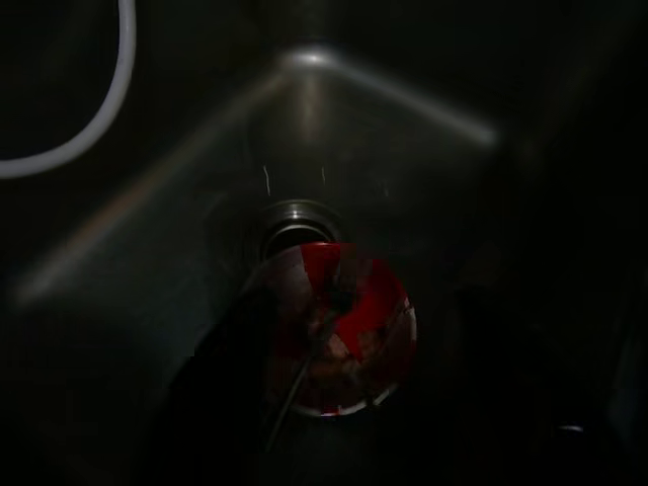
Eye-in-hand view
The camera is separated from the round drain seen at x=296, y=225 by 15.3 inches.
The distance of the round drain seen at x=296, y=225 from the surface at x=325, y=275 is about 3.4 inches.
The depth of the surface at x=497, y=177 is 16.9 inches.
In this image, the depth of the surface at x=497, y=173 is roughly 16.9 inches.
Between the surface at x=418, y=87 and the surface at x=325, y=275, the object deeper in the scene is the surface at x=418, y=87.
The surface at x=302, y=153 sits 16.7 inches from the camera.
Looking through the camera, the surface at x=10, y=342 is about 11.4 inches away.
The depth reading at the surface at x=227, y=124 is 16.1 inches.
